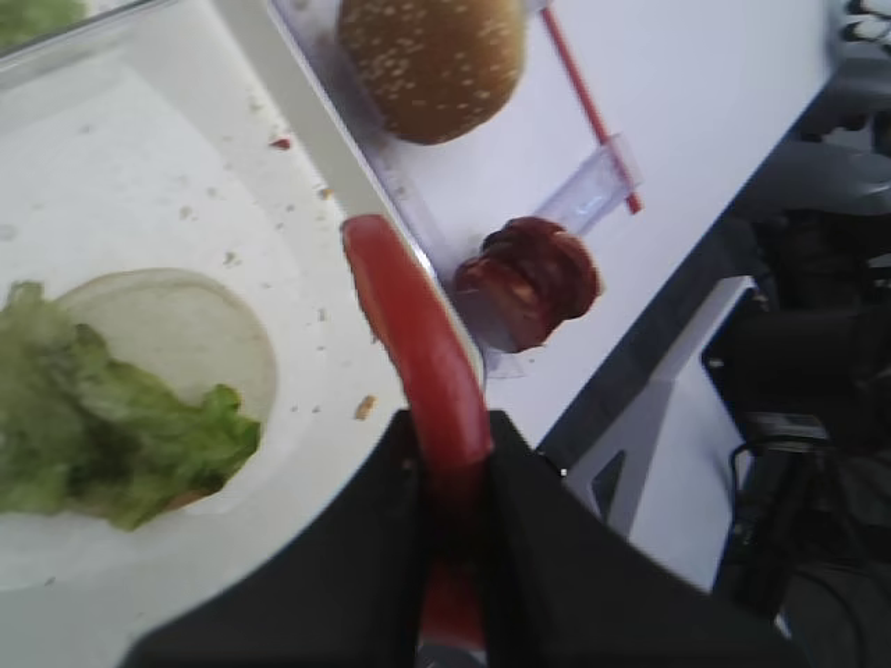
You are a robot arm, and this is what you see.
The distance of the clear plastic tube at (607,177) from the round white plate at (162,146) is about 272 millimeters.
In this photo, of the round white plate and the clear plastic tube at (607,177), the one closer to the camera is the round white plate.
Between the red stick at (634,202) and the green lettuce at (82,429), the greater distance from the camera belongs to the red stick.
